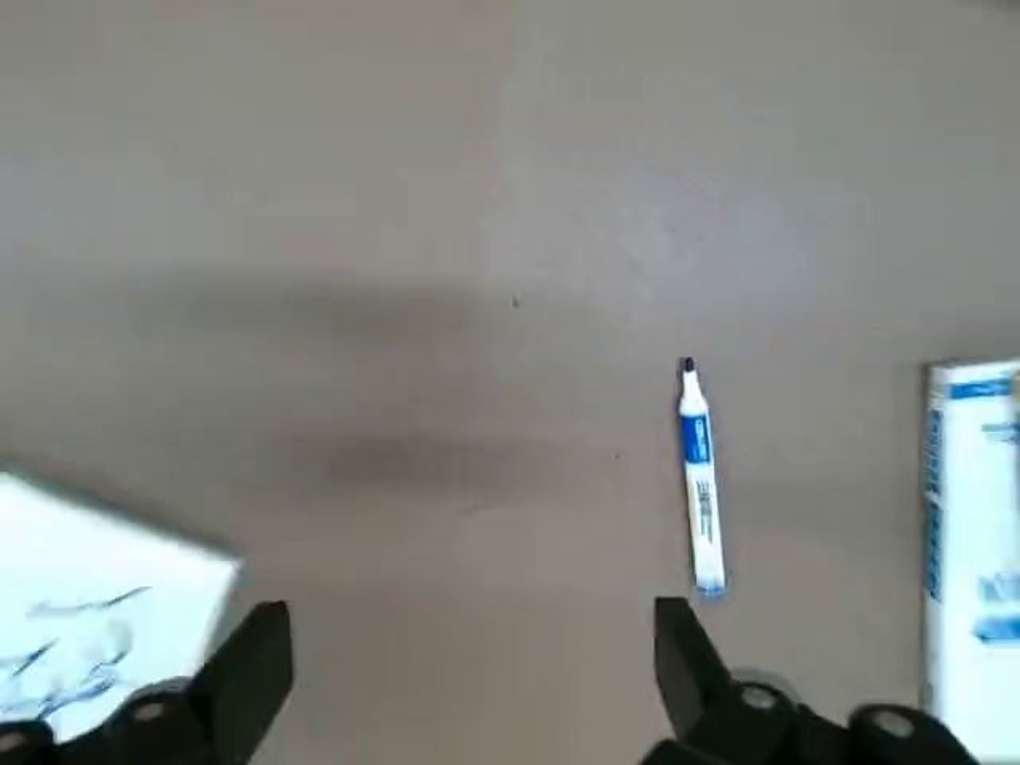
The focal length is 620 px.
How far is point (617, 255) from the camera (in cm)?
33.1
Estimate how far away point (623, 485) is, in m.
0.352
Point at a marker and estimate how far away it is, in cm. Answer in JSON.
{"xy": [695, 423], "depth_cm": 33.8}
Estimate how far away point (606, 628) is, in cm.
36.5
